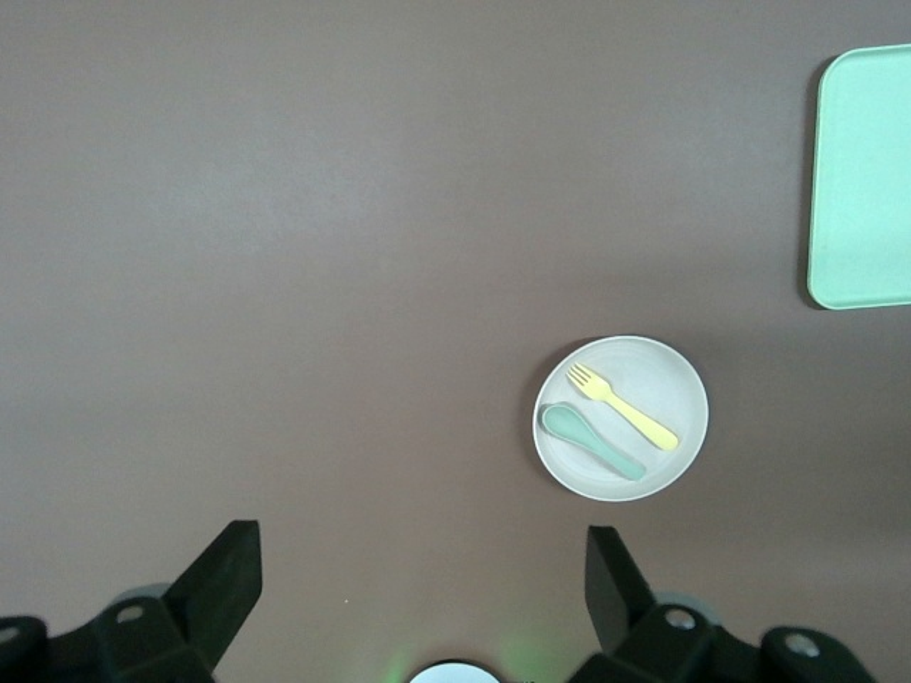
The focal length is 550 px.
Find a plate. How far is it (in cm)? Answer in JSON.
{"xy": [622, 419], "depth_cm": 64.6}
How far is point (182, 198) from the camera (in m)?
0.598
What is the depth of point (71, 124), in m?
0.582
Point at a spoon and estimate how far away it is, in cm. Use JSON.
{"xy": [592, 438], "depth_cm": 64.6}
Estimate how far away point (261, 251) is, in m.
0.609
